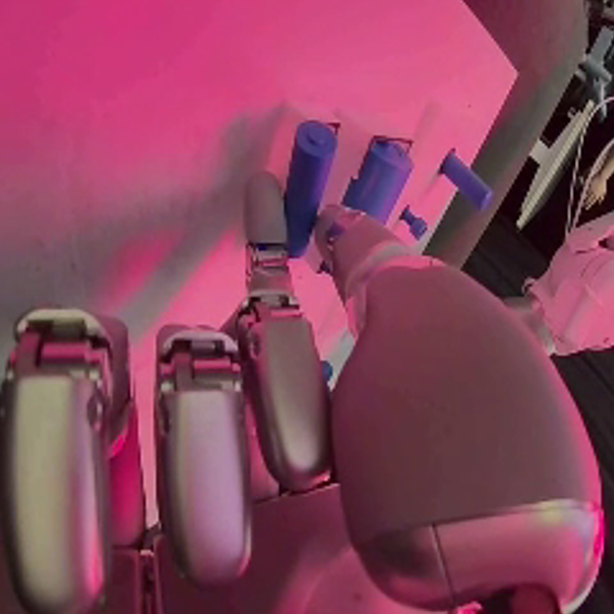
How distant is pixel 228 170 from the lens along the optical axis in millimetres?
122

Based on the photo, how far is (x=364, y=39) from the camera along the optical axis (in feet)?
0.409

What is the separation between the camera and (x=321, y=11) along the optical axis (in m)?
0.104

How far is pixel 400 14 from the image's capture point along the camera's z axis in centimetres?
12.7

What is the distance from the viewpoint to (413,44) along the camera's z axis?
14.5 cm

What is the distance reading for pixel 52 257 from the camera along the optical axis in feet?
0.298

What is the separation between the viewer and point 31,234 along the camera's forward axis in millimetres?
82

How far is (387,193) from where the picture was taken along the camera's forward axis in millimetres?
148

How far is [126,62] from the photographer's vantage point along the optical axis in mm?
75

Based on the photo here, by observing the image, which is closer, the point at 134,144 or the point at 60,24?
the point at 60,24

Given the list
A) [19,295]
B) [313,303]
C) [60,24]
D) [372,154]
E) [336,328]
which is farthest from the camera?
[336,328]

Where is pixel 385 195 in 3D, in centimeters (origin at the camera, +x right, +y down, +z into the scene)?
(3.4, -4.0, 14.8)

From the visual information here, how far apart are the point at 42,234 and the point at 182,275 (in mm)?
60

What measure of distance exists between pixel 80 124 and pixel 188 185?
0.139ft

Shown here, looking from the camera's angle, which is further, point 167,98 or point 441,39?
point 441,39

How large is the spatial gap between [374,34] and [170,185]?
0.316 ft

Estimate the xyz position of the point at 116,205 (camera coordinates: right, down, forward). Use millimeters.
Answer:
(-60, -25, 98)

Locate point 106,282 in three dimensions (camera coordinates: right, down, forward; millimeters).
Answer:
(-71, -6, 112)

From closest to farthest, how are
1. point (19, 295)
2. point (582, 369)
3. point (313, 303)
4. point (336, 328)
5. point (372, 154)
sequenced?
point (19, 295) → point (372, 154) → point (313, 303) → point (336, 328) → point (582, 369)

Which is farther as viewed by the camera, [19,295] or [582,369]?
[582,369]

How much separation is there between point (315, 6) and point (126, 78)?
2.58 inches
